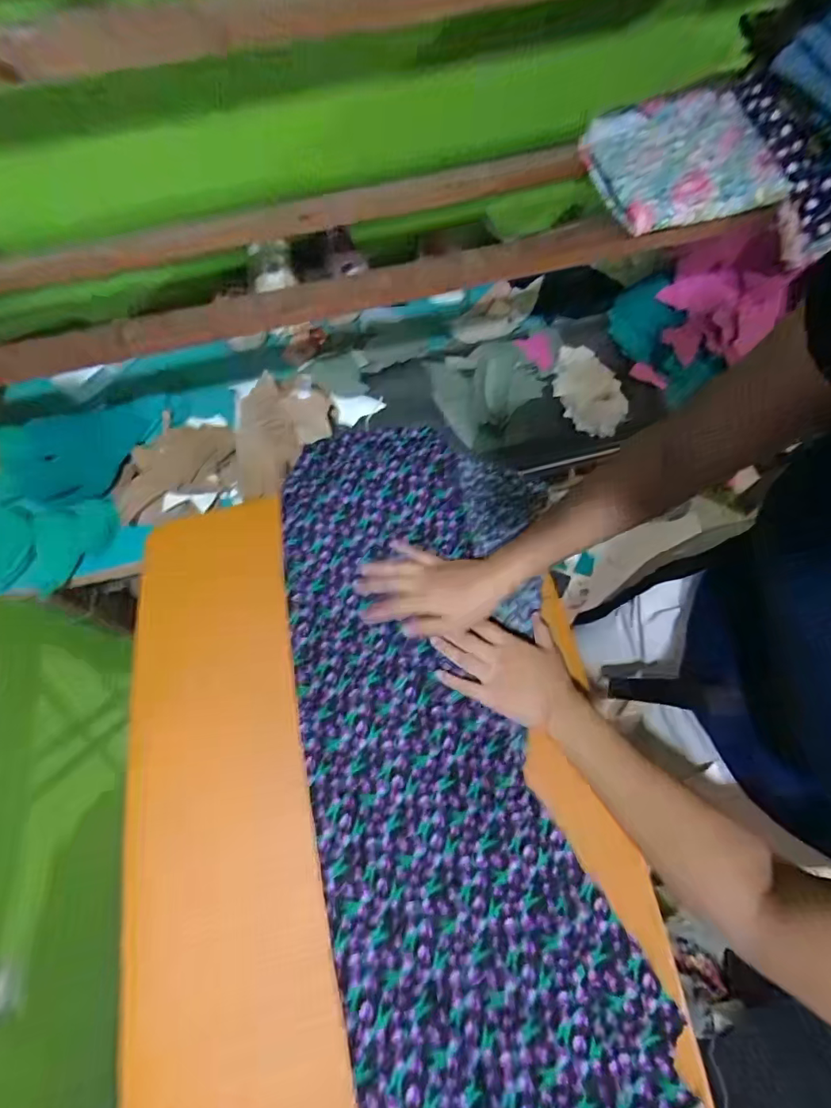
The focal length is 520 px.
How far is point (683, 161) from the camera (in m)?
0.580
